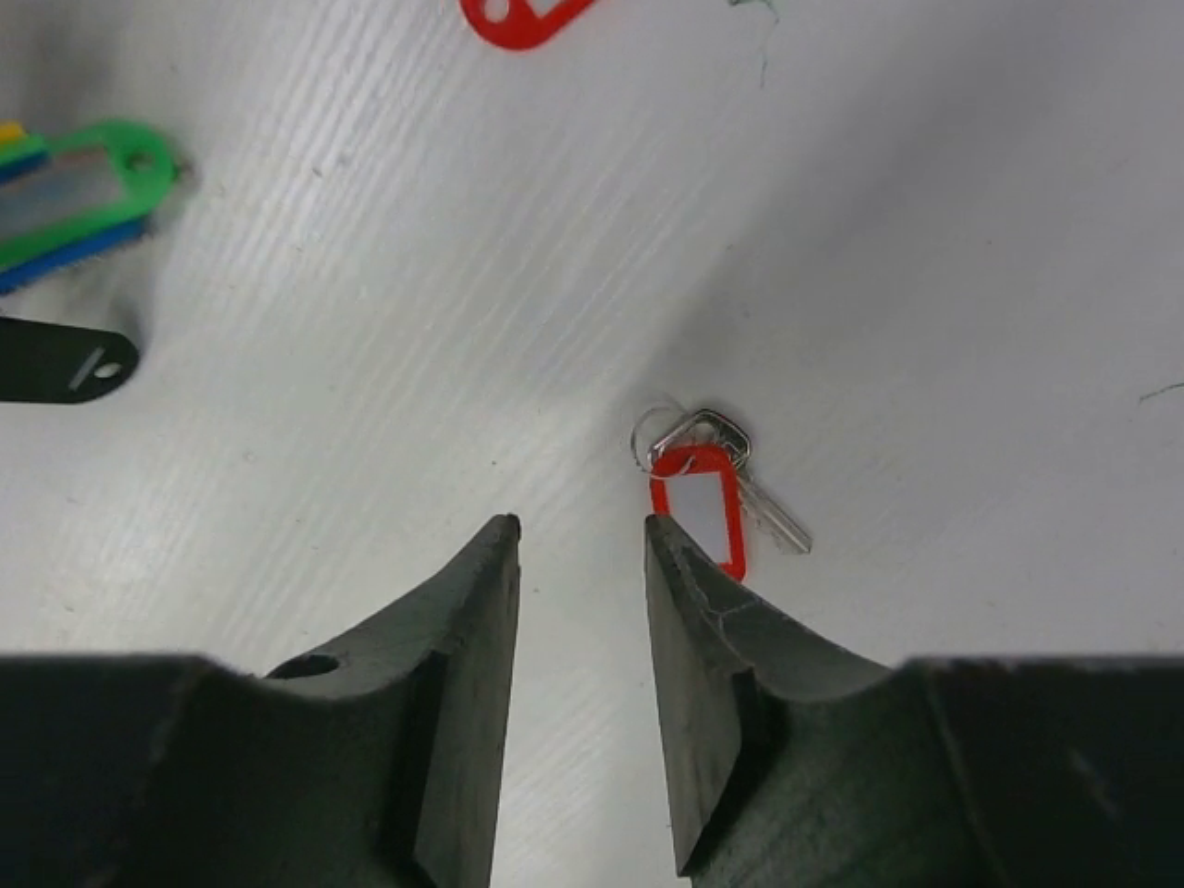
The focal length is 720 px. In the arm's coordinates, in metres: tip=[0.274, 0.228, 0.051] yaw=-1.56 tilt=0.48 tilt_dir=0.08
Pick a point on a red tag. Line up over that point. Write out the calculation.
Red tag: at (520, 28)
Where the gripper would land: (589, 450)
Error right in the image ≈ -0.014 m
Error up in the image ≈ 0.094 m
Image right, in the arm's axes = (cos(yaw), sin(yaw)) = (cos(-1.56), sin(-1.56)) = (0.011, -1.000)
Image up, in the arm's axes = (-sin(yaw), cos(yaw)) = (1.000, 0.011)
Move = error right × image right + error up × image up = -0.014 × (0.011, -1.000) + 0.094 × (1.000, 0.011) = (0.094, 0.015) m
Goal = tip + move = (0.274, 0.228) + (0.094, 0.015) = (0.368, 0.243) m
Length of the move = √(0.094² + 0.015²) = 0.095 m
Lined up to begin with (within 0.02 m)? 0.095 ≥ 0.02, so no
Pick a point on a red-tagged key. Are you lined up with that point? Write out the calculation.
Red-tagged key: at (692, 485)
Where the gripper would land: (589, 450)
Error right in the image ≈ 0.027 m
Error up in the image ≈ -0.009 m
Image right, in the arm's axes = (cos(yaw), sin(yaw)) = (cos(-1.56), sin(-1.56)) = (0.011, -1.000)
Image up, in the arm's axes = (-sin(yaw), cos(yaw)) = (1.000, 0.011)
Move = error right × image right + error up × image up = 0.027 × (0.011, -1.000) + (-0.009) × (1.000, 0.011) = (-0.009, -0.027) m
Goal = tip + move = (0.274, 0.228) + (-0.009, -0.027) = (0.265, 0.201) m
Length of the move = √((-0.009)² + (-0.027)²) = 0.028 m
Lined up (within 0.02 m)? 0.028 ≥ 0.02, so no
